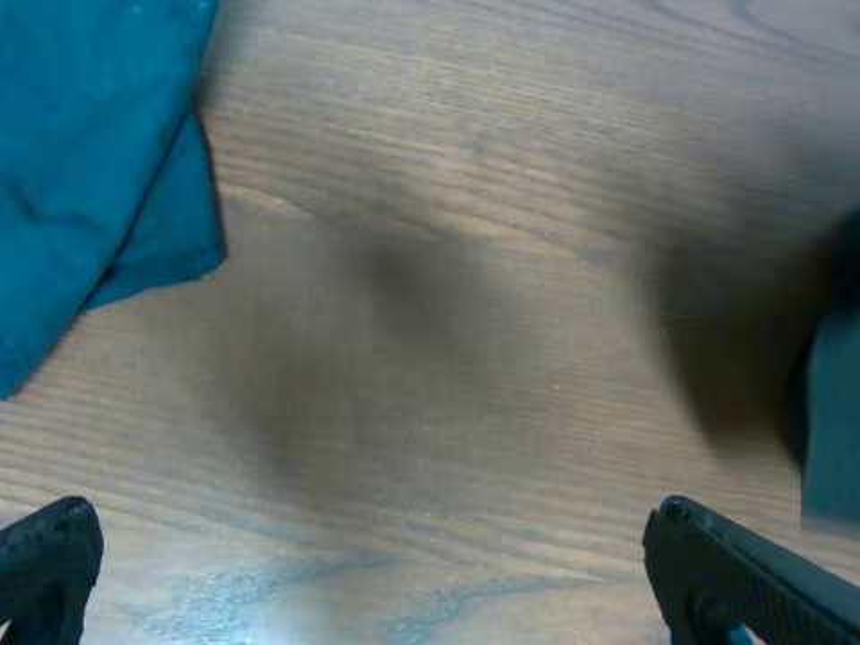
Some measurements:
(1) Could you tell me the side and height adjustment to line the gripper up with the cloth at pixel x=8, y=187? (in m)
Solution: 0.188 meters left, 0.005 meters up
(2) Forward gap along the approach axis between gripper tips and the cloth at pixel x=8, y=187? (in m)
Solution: 0.224 meters
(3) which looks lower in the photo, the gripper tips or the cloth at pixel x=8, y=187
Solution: the gripper tips
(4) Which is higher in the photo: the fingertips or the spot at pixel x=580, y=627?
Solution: the fingertips
